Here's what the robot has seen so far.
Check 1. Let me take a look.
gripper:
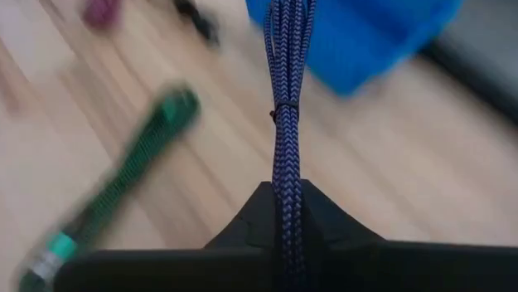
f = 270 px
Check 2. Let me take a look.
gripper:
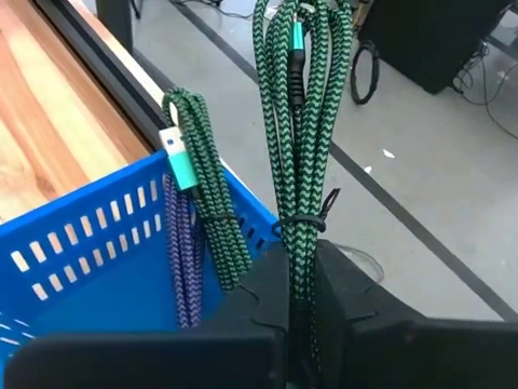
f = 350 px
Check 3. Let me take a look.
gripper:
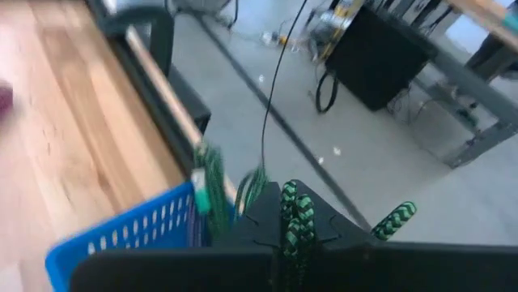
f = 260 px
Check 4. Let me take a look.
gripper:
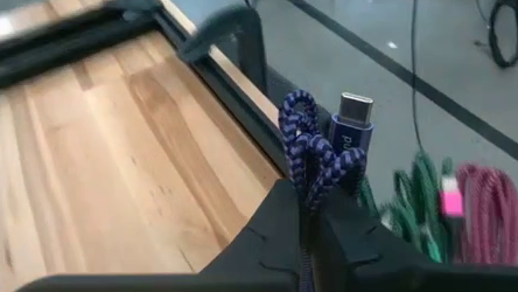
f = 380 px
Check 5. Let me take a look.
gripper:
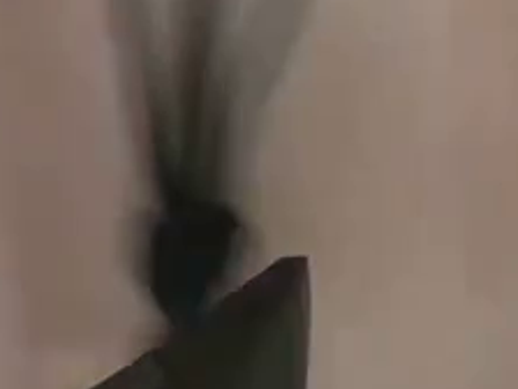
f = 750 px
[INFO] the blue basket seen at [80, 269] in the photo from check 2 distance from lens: 16.8 cm
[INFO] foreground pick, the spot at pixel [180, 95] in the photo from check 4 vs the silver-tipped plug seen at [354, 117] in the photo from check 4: the silver-tipped plug seen at [354, 117] in the photo from check 4
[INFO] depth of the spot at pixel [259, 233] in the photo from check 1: 6.4 cm
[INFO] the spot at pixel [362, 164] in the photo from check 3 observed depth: 167.1 cm
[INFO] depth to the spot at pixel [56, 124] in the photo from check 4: 36.6 cm
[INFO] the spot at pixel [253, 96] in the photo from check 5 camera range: 15.6 cm
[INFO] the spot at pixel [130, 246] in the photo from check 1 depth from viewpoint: 17.4 cm
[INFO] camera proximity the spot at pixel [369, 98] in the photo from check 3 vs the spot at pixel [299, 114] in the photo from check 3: the spot at pixel [299, 114] in the photo from check 3
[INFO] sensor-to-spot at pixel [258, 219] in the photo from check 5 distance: 16.0 cm
